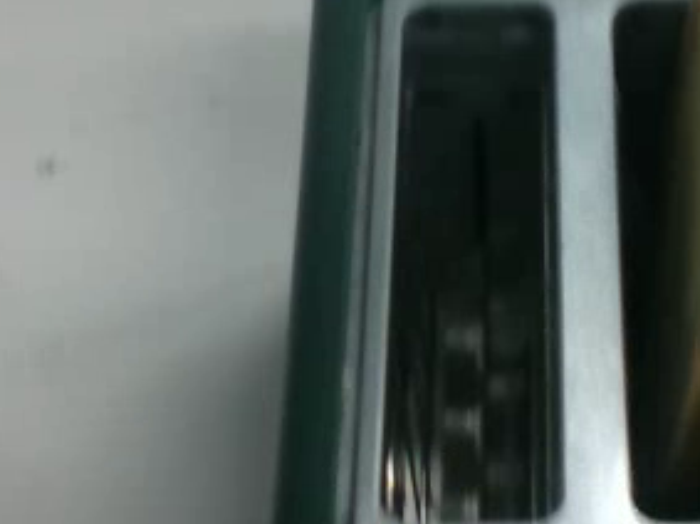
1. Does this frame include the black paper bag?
no
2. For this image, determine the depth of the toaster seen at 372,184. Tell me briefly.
About 322 mm from the camera.
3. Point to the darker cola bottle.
I don't see any darker cola bottle in this image.
